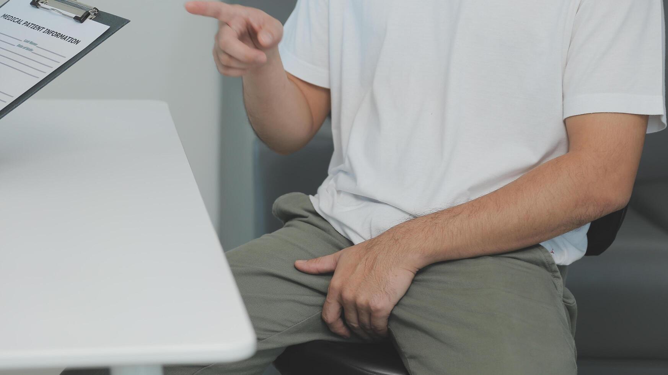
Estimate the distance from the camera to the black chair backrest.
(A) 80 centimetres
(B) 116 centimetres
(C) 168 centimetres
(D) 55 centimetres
(B)
